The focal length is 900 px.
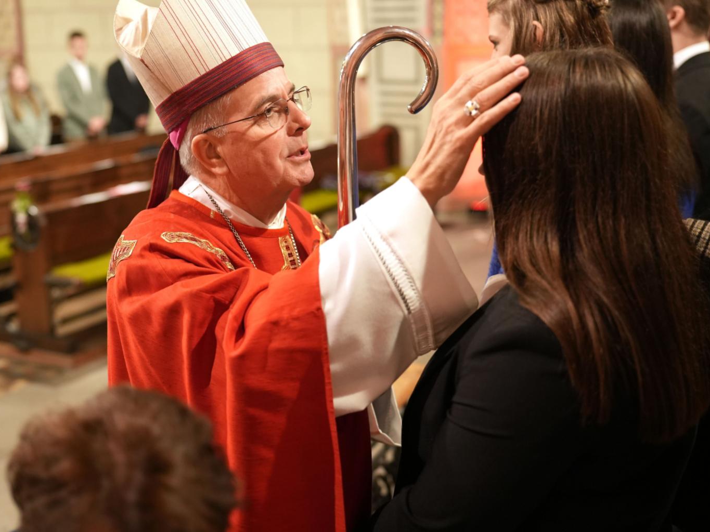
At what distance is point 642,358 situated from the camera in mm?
1099

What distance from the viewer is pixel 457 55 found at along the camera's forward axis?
8431mm

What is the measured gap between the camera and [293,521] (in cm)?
139

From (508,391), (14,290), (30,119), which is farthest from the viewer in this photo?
(30,119)

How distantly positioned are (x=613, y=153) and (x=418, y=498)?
0.50m

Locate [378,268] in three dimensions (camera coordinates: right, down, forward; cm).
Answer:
(3, 0, 128)

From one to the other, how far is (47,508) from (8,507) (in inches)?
120

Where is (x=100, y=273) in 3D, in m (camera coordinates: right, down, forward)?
(-1.48, 0.04, 5.12)

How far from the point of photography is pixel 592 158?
1.12m

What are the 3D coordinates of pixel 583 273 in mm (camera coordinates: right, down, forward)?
(275, 8, 1108)

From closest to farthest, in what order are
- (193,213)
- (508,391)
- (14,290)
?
(508,391), (193,213), (14,290)

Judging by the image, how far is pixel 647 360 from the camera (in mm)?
1105

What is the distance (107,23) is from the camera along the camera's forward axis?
10.7 metres

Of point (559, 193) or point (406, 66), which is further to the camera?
point (406, 66)

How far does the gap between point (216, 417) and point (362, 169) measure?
692 centimetres

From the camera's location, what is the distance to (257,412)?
133 cm

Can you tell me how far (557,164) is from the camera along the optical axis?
1119mm

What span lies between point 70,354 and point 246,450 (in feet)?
13.5

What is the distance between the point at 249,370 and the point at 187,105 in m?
0.66

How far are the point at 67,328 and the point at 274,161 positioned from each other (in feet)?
14.2

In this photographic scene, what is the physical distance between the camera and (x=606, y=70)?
3.66 feet

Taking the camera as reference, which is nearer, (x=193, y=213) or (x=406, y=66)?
(x=193, y=213)

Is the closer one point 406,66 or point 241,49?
point 241,49
